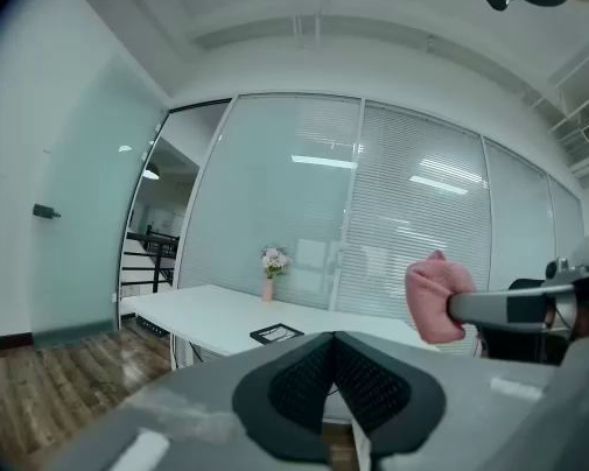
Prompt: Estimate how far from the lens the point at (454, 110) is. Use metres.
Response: I'd say 0.96 metres.

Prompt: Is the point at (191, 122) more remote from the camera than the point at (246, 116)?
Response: Yes

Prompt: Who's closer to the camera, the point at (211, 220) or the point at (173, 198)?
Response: The point at (211, 220), I think.

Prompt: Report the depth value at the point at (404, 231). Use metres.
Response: Roughly 0.92 metres.

